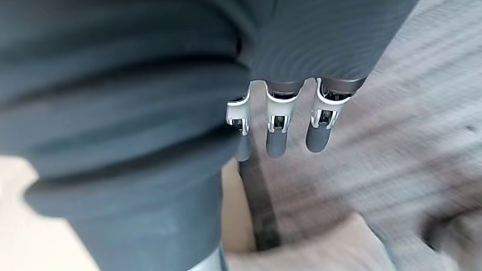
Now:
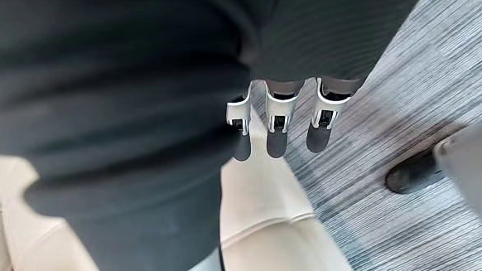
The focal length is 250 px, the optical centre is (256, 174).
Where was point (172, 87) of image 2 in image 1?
on the gripper
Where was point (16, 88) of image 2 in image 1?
on the gripper
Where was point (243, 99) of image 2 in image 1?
on the gripper
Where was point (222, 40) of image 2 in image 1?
on the gripper
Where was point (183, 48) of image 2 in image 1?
on the gripper
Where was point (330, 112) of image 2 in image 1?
on the gripper
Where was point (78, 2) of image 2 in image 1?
on the gripper
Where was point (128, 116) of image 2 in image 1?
on the gripper
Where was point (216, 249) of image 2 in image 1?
on the gripper
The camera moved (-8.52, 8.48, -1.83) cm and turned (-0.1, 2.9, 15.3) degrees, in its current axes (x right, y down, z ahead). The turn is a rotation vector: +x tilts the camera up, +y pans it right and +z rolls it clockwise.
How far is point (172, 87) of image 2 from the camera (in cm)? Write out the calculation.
Match in image 1: it moves with the camera, so can't triangulate
Depth ≈ 4.6 cm
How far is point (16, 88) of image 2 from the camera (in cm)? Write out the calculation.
Match in image 1: it moves with the camera, so can't triangulate
Depth ≈ 3.7 cm
